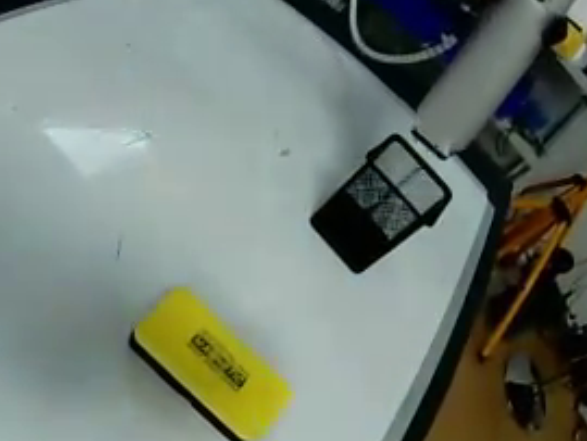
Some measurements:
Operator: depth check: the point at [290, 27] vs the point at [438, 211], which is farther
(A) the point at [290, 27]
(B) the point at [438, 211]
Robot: (A) the point at [290, 27]
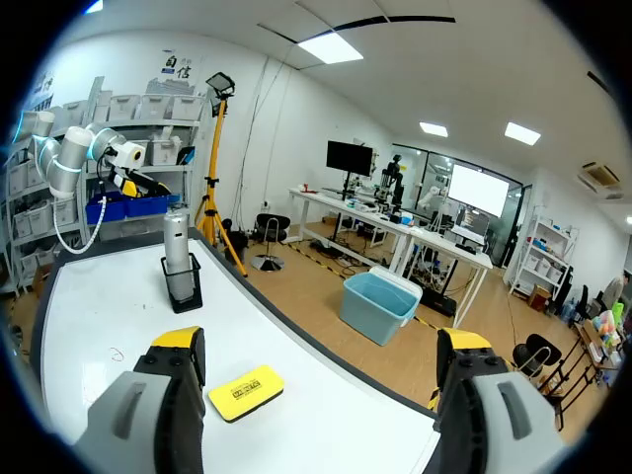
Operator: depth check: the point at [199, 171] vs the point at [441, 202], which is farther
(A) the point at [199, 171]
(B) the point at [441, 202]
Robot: (B) the point at [441, 202]
